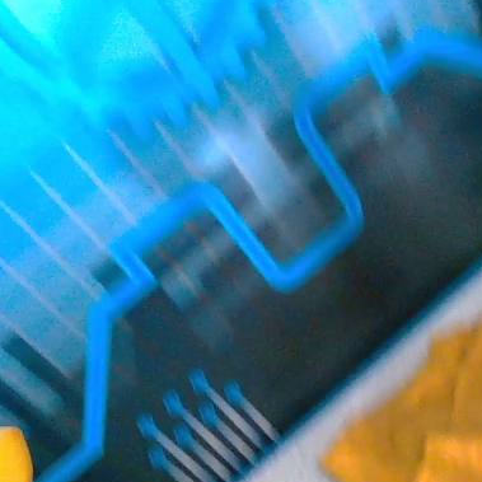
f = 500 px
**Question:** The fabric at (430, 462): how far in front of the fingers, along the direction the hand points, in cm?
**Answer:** About 24.0 cm

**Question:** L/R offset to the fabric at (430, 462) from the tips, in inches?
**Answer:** Right by 5.4 in

